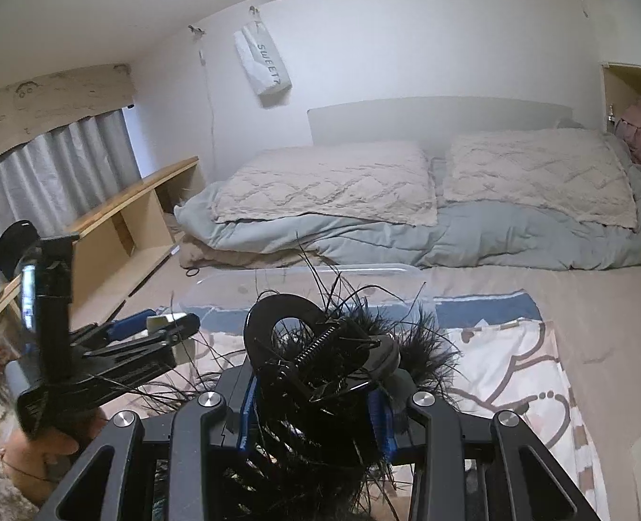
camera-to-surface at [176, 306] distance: 76.3 centimetres
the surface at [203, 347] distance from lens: 60.0 centimetres
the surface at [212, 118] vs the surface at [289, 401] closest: The surface at [289, 401]
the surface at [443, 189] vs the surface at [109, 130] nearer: The surface at [443, 189]
